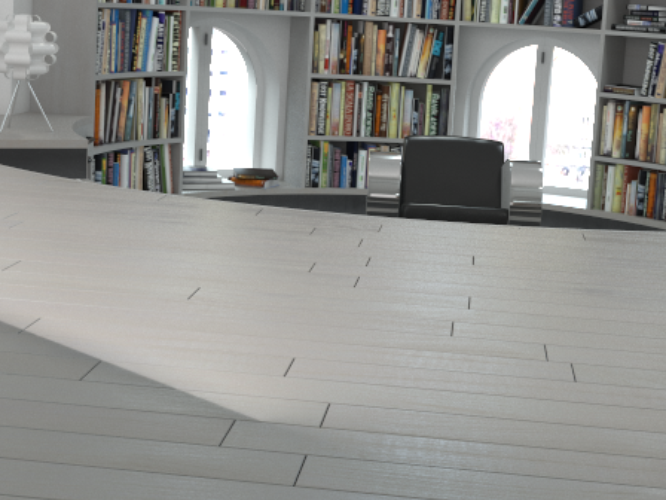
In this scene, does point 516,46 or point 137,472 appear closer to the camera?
point 137,472

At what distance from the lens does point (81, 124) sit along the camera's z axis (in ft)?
21.9

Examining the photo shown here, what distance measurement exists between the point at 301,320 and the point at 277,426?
70 centimetres

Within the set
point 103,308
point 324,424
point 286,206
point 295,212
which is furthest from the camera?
point 286,206

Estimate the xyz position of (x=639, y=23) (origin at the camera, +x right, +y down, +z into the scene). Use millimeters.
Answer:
(1848, -1365, 7859)

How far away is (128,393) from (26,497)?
475 millimetres

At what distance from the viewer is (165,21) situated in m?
7.52

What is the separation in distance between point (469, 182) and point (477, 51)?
7.53 ft

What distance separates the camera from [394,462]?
197 centimetres

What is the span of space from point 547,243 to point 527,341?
120cm

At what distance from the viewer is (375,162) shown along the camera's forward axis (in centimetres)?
619

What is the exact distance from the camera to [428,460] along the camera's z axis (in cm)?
198

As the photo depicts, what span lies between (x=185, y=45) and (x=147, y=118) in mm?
491

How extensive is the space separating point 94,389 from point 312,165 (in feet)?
20.3

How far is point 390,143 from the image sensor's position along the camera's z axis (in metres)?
8.67

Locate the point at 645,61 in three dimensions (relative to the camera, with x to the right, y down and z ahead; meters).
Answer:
(1.95, -1.17, 8.15)

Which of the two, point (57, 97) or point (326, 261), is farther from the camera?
point (57, 97)

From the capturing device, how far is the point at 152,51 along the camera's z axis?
24.4ft

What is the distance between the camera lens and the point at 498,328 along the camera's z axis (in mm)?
2817

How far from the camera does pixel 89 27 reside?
22.3ft

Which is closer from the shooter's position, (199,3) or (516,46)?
(199,3)

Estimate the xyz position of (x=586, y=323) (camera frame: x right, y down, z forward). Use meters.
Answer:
(0.56, 0.16, 2.90)

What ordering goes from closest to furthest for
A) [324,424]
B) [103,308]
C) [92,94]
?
[324,424] < [103,308] < [92,94]
